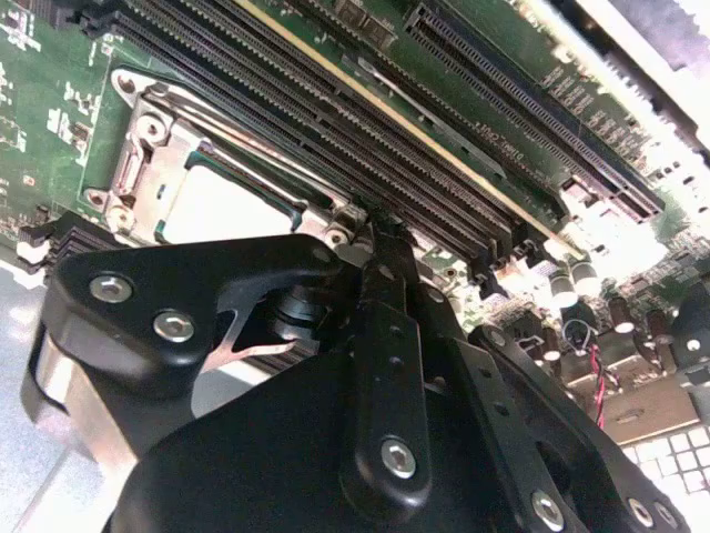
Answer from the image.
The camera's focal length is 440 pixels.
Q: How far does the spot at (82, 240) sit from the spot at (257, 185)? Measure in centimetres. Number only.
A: 8.5
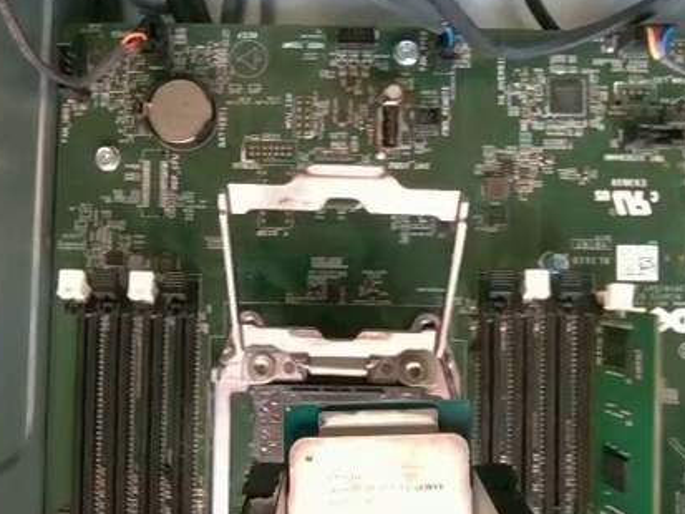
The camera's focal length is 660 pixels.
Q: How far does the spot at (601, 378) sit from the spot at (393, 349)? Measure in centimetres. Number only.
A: 6.2
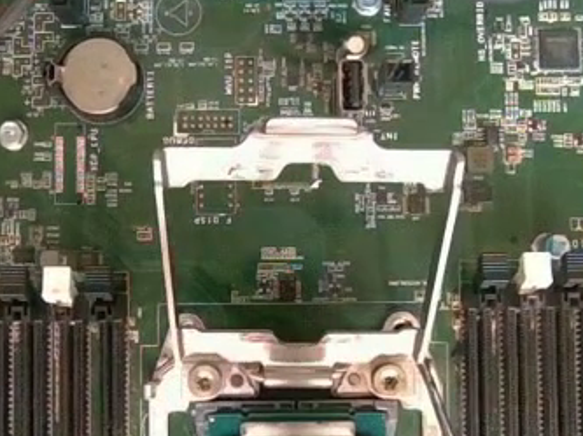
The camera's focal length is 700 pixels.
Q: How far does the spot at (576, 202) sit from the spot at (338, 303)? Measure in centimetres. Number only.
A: 6.9
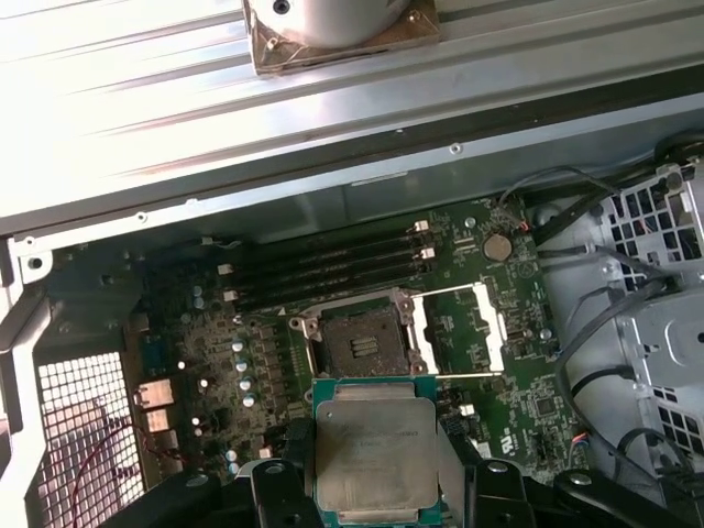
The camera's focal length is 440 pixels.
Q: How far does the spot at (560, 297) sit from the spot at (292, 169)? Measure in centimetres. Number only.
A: 25.3
